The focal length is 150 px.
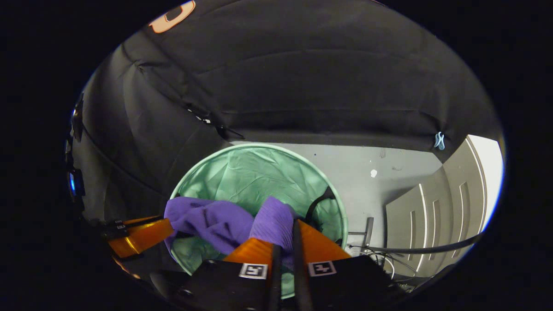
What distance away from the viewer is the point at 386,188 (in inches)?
29.20

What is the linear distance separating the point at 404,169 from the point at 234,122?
1.247 m

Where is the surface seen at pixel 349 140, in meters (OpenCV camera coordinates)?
(0.505, -0.123, 0.932)

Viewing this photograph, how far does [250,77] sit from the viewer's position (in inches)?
23.20

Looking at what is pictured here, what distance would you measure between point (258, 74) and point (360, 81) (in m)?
0.466

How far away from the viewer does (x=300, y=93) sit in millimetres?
660

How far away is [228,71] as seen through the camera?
1.818ft

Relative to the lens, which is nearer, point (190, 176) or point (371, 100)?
point (190, 176)

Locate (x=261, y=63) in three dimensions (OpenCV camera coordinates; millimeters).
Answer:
(-66, -444, 513)

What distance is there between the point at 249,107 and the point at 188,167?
0.533 m

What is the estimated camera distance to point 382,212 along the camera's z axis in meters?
0.661

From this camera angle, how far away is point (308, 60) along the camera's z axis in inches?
18.67

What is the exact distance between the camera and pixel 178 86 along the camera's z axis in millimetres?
578

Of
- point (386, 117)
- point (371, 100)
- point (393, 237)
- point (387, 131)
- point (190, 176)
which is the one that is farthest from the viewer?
point (387, 131)

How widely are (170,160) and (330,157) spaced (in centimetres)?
101.5

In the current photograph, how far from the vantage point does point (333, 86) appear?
0.580m

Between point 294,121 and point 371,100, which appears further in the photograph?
point 294,121

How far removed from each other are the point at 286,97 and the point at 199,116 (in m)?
0.522

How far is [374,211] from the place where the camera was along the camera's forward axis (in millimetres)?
689

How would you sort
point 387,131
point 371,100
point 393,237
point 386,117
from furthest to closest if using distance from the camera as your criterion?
1. point 387,131
2. point 386,117
3. point 371,100
4. point 393,237

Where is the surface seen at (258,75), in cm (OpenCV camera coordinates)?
(-8.6, -41.2, 57.8)

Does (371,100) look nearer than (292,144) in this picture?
Yes

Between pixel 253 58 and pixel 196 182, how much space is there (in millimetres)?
569
